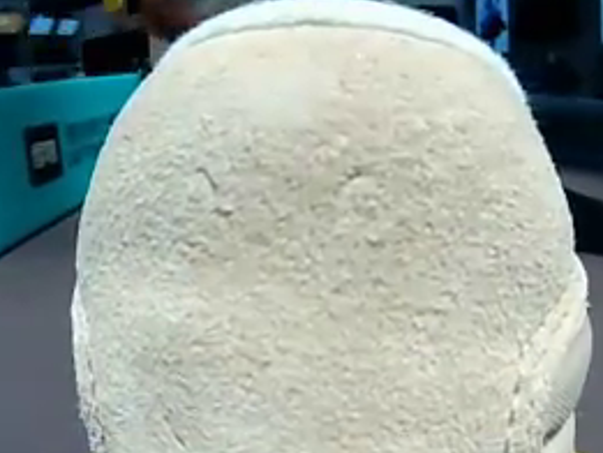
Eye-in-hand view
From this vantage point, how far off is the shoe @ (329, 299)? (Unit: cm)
4.9 centimeters
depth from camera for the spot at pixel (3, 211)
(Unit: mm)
374 millimeters
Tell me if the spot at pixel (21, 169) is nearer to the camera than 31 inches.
yep
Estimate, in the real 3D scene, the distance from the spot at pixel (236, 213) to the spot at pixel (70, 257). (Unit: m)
0.351 meters
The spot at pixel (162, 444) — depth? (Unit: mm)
52 millimeters
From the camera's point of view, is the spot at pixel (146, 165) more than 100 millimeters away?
nope
